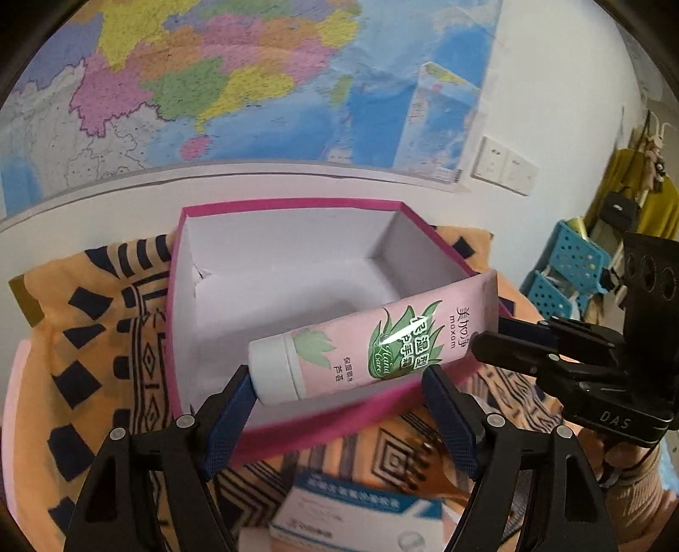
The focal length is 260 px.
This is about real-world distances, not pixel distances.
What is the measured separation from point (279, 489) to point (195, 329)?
18.0 cm

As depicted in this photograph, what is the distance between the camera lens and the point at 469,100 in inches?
11.57

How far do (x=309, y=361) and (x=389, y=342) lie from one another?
0.04 m

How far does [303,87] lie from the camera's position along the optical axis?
0.752 feet

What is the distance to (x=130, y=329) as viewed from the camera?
239 millimetres

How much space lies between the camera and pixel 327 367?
11.0 centimetres

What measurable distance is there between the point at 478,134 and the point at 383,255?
28.8cm

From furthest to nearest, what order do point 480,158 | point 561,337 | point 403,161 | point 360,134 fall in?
point 480,158 > point 403,161 > point 360,134 > point 561,337

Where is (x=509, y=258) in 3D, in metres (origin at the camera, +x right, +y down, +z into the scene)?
(0.508, -0.124, 0.666)

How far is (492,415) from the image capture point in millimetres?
70

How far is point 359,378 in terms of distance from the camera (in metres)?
0.12

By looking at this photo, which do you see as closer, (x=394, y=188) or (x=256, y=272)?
(x=256, y=272)

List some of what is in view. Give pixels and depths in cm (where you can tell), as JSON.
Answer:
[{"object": "big map", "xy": [212, 85]}, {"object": "orange cloth", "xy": [85, 340]}, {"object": "pink box", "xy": [293, 429], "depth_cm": 12.9}, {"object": "pink tube", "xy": [374, 348], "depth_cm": 11.5}]

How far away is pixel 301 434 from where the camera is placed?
5.74 inches

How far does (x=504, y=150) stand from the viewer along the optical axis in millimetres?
379

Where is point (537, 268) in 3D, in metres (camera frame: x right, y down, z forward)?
(0.756, -0.120, 0.796)

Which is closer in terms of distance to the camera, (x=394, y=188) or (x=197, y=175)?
(x=197, y=175)

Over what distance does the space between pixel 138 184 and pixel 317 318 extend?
0.933 ft
